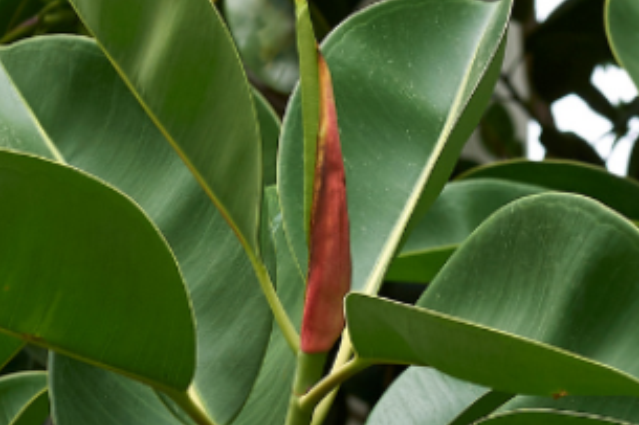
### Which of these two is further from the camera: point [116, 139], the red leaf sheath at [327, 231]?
point [116, 139]

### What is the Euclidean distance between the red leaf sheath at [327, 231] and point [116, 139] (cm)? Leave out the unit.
13.9

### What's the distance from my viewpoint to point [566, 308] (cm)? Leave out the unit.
62.6

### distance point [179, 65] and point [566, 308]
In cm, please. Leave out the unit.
12.7

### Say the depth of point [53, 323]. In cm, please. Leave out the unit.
60.7

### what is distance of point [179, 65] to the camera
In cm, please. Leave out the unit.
62.8

